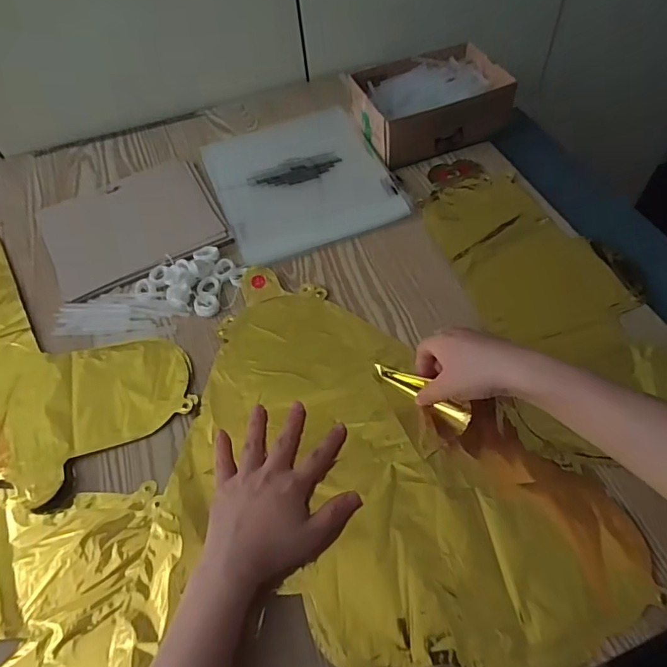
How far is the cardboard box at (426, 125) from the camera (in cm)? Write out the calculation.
Opposite edges: (359, 124), (514, 77)
True span ≈ 21.5 cm
Span in pixels = √((514 − 359)² + (124 − 77)²) = 162 px
Focal length ≈ 490 px
Distance from the camera = focal length × true span / span in pixels = 490 × 21.5 / 162 = 65.0 cm
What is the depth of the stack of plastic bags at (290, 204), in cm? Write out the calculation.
Opposite edges: (222, 213), (380, 159)
True span ≈ 20.9 cm
Span in pixels = √((380 − 222)² + (213 − 159)²) = 167 px
Distance from the camera = focal length × true span / span in pixels = 490 × 20.9 / 167 = 61.3 cm
